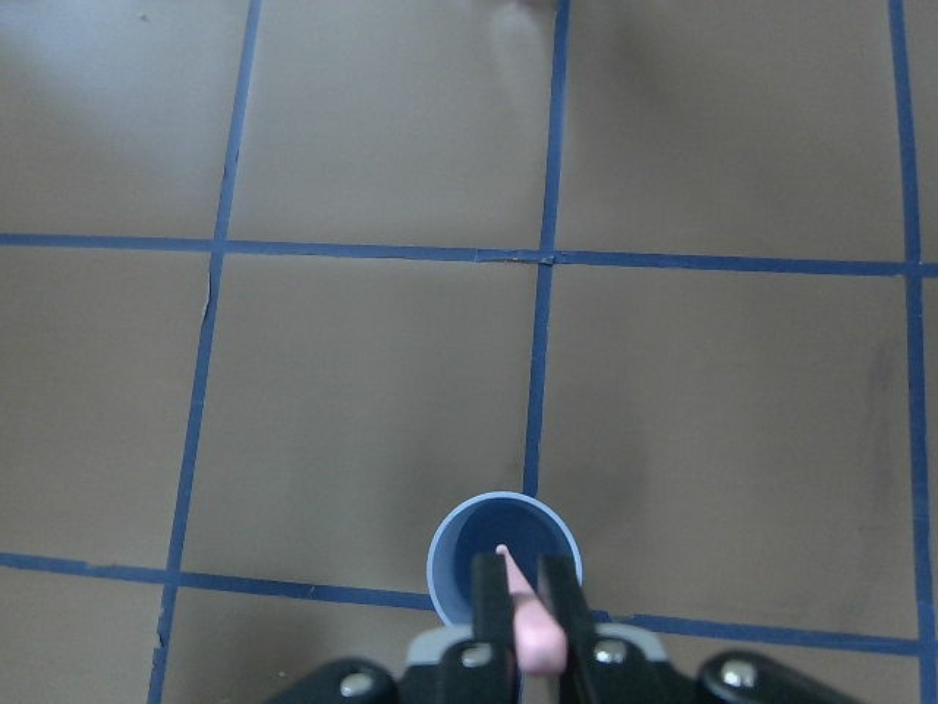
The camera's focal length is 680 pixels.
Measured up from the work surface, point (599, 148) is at 0.000 m.
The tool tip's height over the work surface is 0.294 m.
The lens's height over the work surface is 0.462 m.
